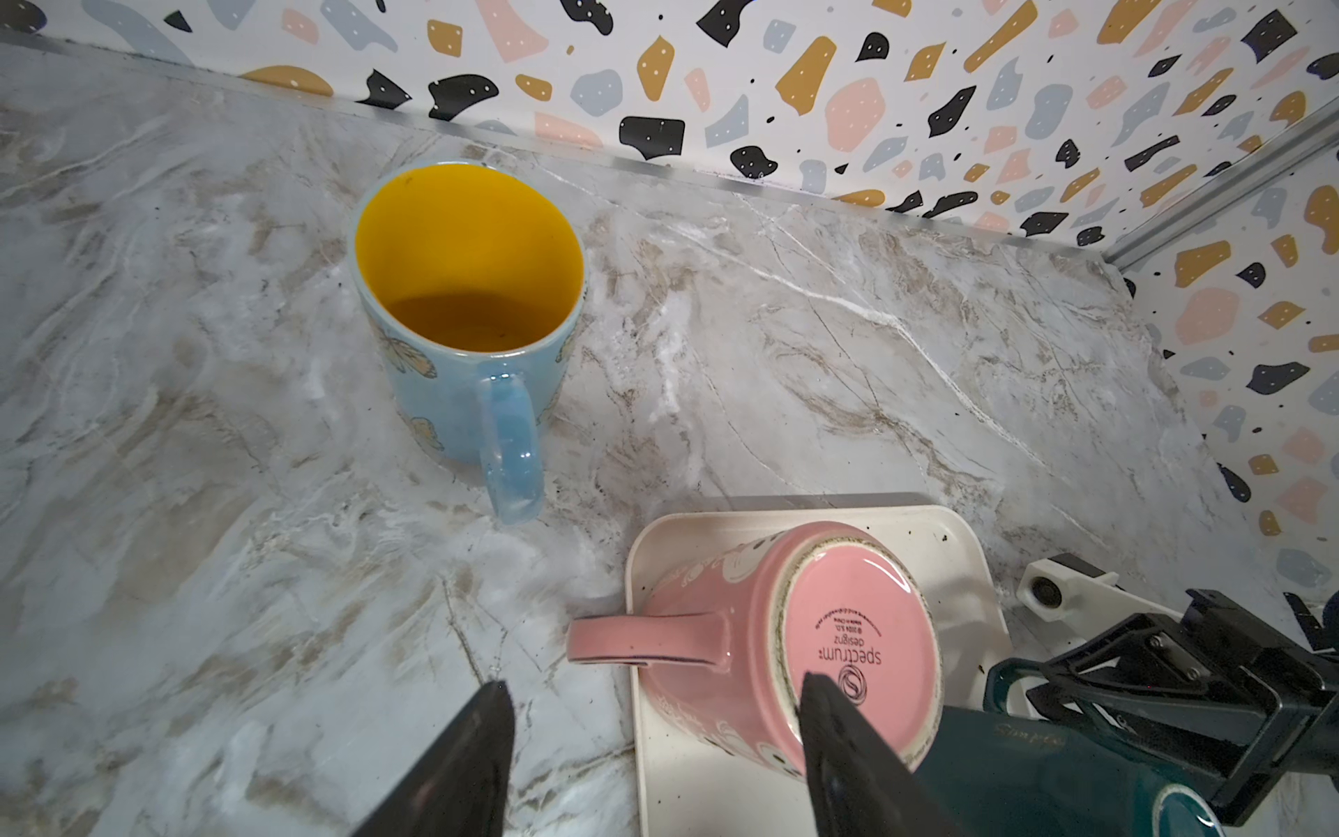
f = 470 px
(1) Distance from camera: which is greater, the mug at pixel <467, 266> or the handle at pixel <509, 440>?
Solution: The mug is the more distant one.
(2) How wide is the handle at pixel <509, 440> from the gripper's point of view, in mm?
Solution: Roughly 21 mm.
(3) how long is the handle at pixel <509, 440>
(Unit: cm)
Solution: Probably 6 cm.
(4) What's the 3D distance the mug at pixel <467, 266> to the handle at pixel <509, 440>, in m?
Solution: That's roughly 0.11 m.
